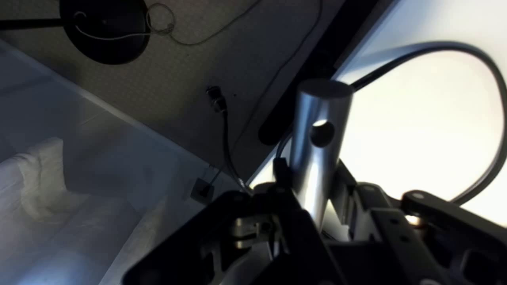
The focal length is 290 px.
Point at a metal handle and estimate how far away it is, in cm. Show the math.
Location: (321, 118)
Edges: (290, 146), (338, 157)
Span in pixels = √((338 - 290)² + (157 - 146)²) = 49 px
True span ≈ 2.4 cm
Depth = focal length · true span / span in pixels = 290 · 2.4 / 49 = 14.2 cm
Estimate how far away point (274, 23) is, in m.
0.91
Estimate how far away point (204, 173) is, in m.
1.08
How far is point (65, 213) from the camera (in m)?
0.52
